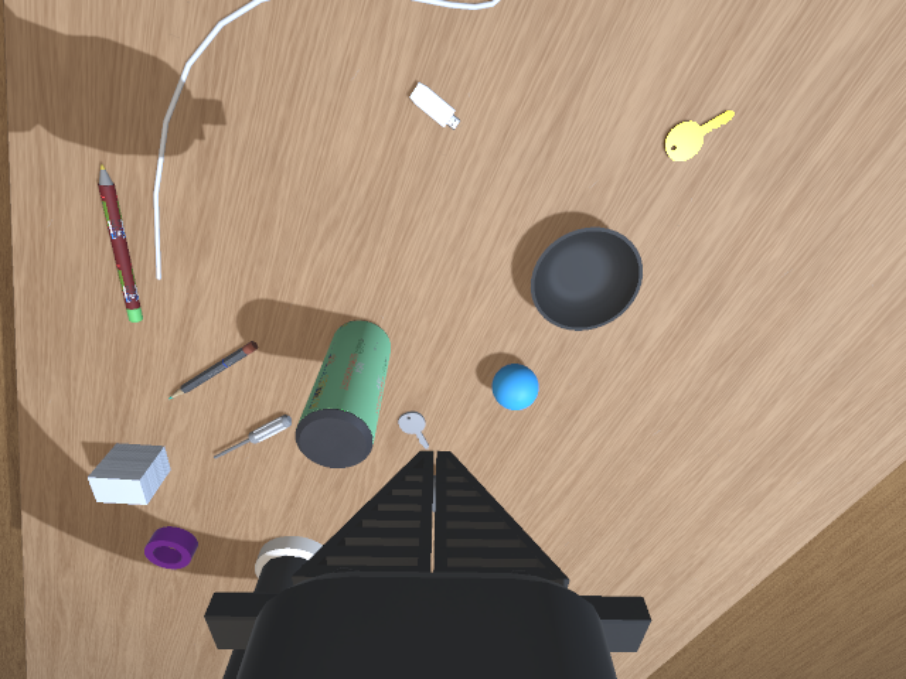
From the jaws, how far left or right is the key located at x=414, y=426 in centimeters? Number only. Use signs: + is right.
-3.1

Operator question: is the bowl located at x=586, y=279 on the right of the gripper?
yes

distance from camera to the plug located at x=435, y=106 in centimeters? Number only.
34.0

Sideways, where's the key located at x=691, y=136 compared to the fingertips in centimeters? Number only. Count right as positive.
18.4

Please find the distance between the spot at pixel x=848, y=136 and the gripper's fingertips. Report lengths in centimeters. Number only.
41.4

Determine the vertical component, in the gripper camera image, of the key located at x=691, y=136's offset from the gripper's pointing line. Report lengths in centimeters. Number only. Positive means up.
5.2

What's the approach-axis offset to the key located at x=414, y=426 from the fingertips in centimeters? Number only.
26.7

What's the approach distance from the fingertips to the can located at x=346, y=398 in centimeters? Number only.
15.7

